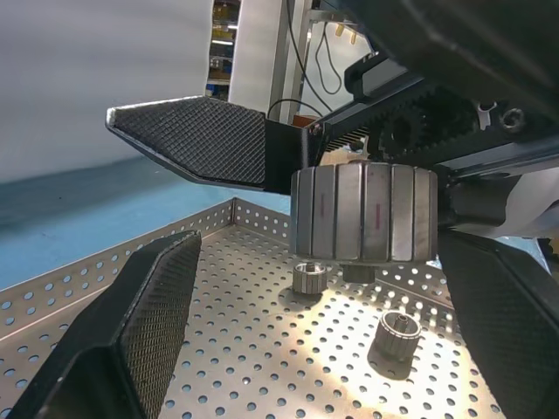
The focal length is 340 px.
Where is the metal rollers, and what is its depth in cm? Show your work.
Pixel: (307, 278)
Opposite edges: (293, 277), (327, 279)
Size in pixels = √((327 - 293)² + (279 - 277)²) = 34 px
Actual size ≈ 3.4 cm
Depth = focal length · actual size / size in pixels = 340 · 3.4 / 34 = 34.0 cm
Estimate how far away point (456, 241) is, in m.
0.093
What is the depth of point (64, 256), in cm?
34.5
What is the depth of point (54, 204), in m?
0.446
